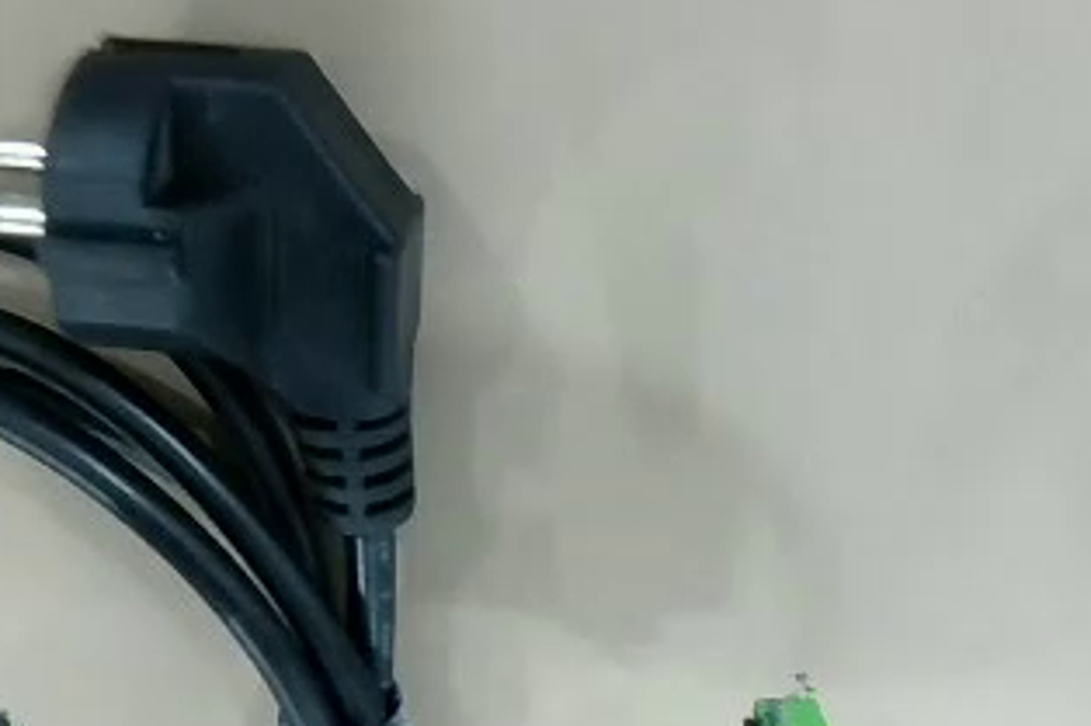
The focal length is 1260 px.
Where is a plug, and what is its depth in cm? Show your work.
Location: (227, 217)
Endpoints: (168, 351), (345, 106)
Span in the image = sqrt((345 - 168)**2 + (351 - 106)**2) = 302 px
Actual span ~ 3.2 cm
Depth = focal length * actual span / span in the image = 1260 * 3.2 / 302 = 13.4 cm
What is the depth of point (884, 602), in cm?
16.7
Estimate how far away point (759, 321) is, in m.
0.154
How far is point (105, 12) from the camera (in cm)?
14.8
